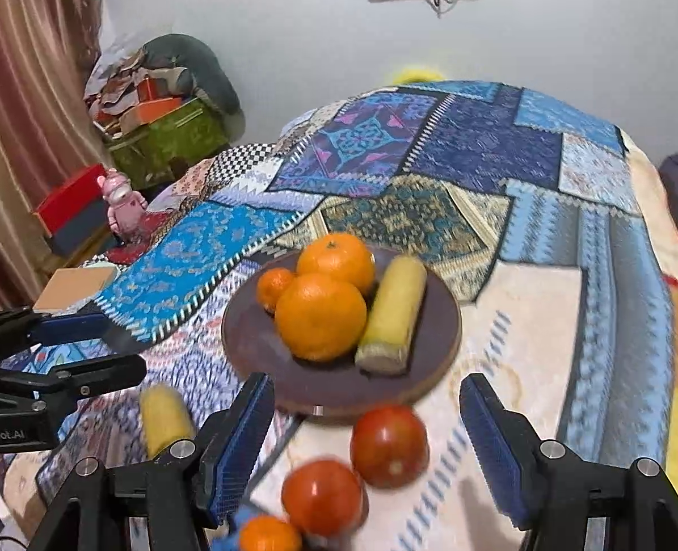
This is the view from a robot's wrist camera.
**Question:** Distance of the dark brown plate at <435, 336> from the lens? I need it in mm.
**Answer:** ~259 mm

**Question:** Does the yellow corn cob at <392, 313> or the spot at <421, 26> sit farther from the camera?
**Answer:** The spot at <421, 26>

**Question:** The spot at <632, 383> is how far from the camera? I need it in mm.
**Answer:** ~171 mm

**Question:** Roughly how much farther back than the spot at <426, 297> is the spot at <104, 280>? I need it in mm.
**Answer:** ~348 mm

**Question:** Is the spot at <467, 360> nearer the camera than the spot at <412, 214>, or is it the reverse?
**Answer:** The spot at <467, 360>

